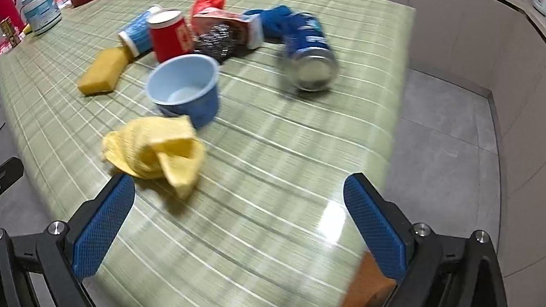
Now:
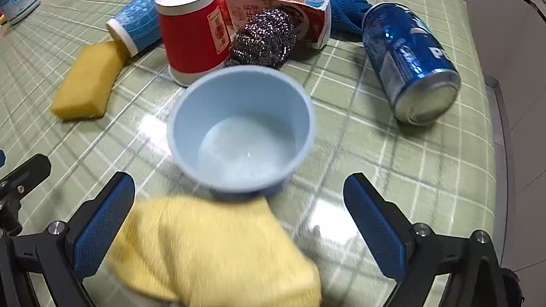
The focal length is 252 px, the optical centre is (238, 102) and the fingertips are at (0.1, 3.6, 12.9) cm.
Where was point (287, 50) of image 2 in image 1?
[228, 49]
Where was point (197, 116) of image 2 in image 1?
[163, 83]
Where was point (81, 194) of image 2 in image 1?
[94, 132]
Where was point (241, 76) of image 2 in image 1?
[187, 59]
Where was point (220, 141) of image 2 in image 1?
[176, 97]
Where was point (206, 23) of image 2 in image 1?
[175, 33]
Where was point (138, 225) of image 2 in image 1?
[123, 132]
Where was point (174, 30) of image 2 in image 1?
[157, 37]
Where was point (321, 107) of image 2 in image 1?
[243, 82]
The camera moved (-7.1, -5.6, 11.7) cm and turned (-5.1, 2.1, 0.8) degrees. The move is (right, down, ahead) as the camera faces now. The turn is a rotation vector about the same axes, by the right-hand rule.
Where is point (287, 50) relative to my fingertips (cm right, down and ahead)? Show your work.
In image 1: (228, 49)
Lens distortion: small
With the camera's turn undone = (228, 49) rotated by (5.1, -2.1, -0.8) degrees = (217, 25)
Parallax in x = 217 - 287 = -70 px
Pixels from centre = 217 - 238 = -21 px
Depth = (focal length * move right - pixels from centre * move ahead) / parallax = (252 * (-7.1) - (-21) * 11.7) / (-70) = (-1789.2 - (-245.7)) / (-70) = -1543.5 / (-70) = 22.1 cm
Right of the camera: about 4.5 cm
Down from the camera: about -4.6 cm
From the fingertips = (right, down, depth) - fingertips = (4.5, -4.6, 22.1) - (0.1, 3.6, 12.9) = (4.4, -8.2, 9.2) cm
If I closed now, would that point be between the fingertips? no
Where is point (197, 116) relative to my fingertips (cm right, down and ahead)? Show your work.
In image 1: (163, 83)
Lens distortion: small
With the camera's turn undone = (163, 83) rotated by (5.1, -2.1, -0.8) degrees = (152, 61)
Parallax in y = 61 - 116 = -55 px
Pixels from centre = 61 - 102 = -41 px
Depth = (focal length * move down - pixels from centre * move ahead) / parallax = (252 * (-5.6) - (-41) * 11.7) / (-55) = (-1411.2 - (-479.7)) / (-55) = -931.5 / (-55) = 16.9 cm
Right of the camera = (x - centre x) * depth / focal length = (197 - 238) * 16.9 / 252 = -2.7 cm
Down from the camera = (y - centre y) * depth / focal length = (116 - 102) * 16.9 / 252 = 0.9 cm
From the fingertips = (right, down, depth) - fingertips = (-2.7, 0.9, 16.9) - (0.1, 3.6, 12.9) = (-2.8, -2.7, 4.0) cm
If I closed now, would that point be between the fingertips? no
